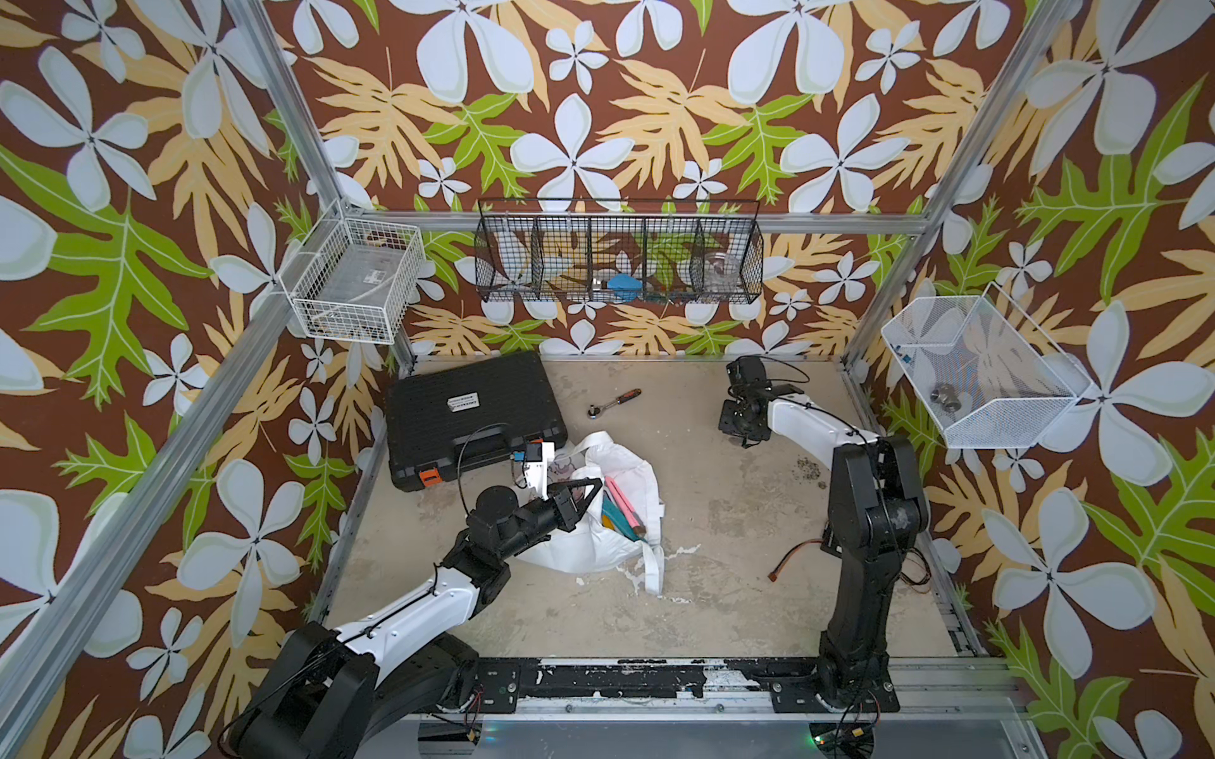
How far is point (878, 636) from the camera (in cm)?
63.5
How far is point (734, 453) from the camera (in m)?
1.041
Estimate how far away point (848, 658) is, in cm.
64.4
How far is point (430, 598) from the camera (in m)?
0.551
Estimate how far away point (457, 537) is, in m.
0.664
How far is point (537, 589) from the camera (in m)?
0.863
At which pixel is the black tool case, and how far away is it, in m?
(442, 422), 0.996 m
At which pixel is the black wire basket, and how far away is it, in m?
(542, 261), 1.007 m
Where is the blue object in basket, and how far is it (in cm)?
(626, 287), 96.1 cm
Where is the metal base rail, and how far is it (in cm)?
(540, 686), 76.7 cm
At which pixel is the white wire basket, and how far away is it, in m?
(355, 278), 0.865 m
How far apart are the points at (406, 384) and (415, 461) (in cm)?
25.0
